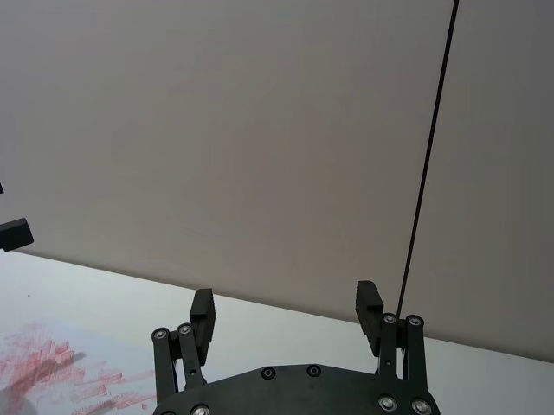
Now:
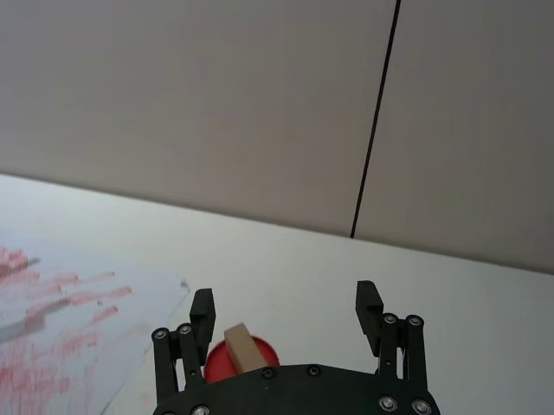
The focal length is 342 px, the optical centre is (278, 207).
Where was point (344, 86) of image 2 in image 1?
[384, 184]
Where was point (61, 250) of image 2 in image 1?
[105, 343]
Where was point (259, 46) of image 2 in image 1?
[302, 149]
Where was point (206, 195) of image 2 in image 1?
[245, 284]
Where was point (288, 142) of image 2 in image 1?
[329, 235]
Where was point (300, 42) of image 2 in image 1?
[341, 146]
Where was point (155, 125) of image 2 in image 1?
[199, 217]
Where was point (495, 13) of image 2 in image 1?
[526, 122]
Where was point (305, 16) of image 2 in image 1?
[346, 124]
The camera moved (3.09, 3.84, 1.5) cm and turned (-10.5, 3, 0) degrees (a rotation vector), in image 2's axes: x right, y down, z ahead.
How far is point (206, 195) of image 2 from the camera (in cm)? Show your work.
Match in image 1: (245, 284)
Lens distortion: small
Without the rotation = (245, 284) rotated by (10.5, -3, 0) degrees = (228, 220)
Parallax in y = 220 - 195 = 25 px
Pixels from centre = 220 - 207 = 13 px
Depth = (focal length · move down - pixels from centre · move ahead) / parallax = (342 · 3.84 - 13 · 1.5) / 25 = (1313.28 - 19.5) / 25 = 1293.78 / 25 = 51.8 cm
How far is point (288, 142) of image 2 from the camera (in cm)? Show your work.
Match in image 1: (329, 235)
Lens distortion: small
Without the rotation = (329, 235) rotated by (10.5, -3, 0) degrees = (311, 172)
Parallax in y = 172 - 142 = 30 px
Pixels from centre = 172 - 207 = -35 px
Depth = (focal length · move down - pixels from centre · move ahead) / parallax = (342 · 3.84 - (-35) · 1.5) / 30 = (1313.28 - (-52.5)) / 30 = 1365.78 / 30 = 45.5 cm
